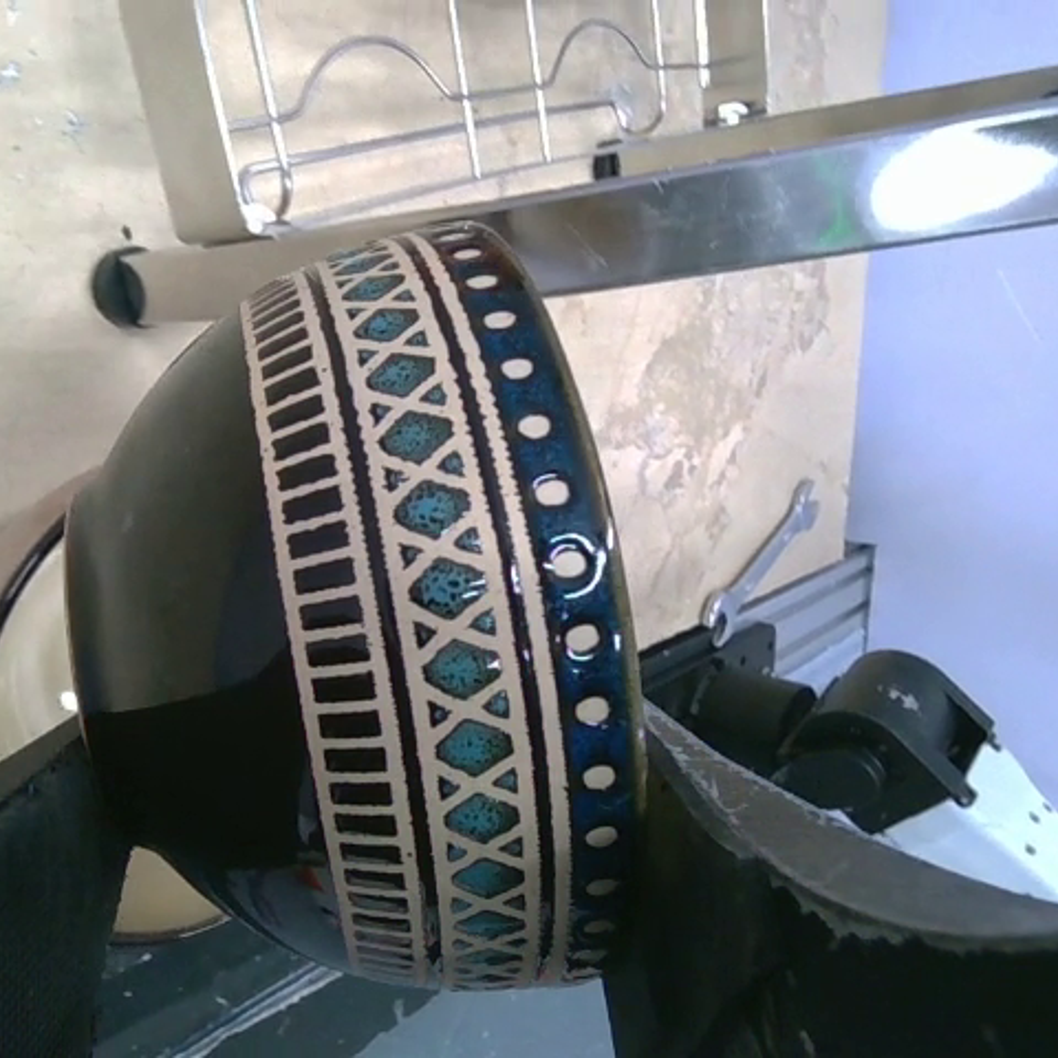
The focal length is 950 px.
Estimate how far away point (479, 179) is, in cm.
38.3
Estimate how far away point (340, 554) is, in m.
0.095
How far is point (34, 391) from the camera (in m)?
0.265
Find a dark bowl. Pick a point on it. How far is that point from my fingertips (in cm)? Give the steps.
Where the fingertips would meet: at (378, 699), depth ≈ 14.8 cm
Dark bowl: at (353, 640), depth ≈ 9.4 cm
Ahead = object depth - fingertip depth = 9.4 - 14.8 = -5.4 cm
Right of the fingertips ≈ 0.0 cm
Down from the fingertips ≈ -1.5 cm
Total distance = √(ahead² + right² + down²) = √((-5.4)² + 0.0² + (-1.5)²) = 5.6 cm
